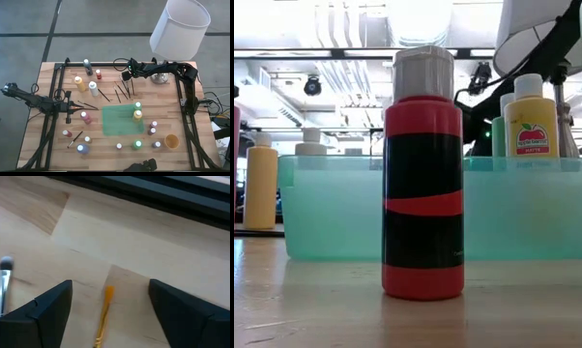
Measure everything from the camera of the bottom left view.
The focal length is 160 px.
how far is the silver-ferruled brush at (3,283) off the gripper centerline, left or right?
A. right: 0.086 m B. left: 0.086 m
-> B
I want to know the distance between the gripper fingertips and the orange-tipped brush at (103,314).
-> 0.022 m
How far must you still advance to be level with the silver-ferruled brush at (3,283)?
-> 0.011 m
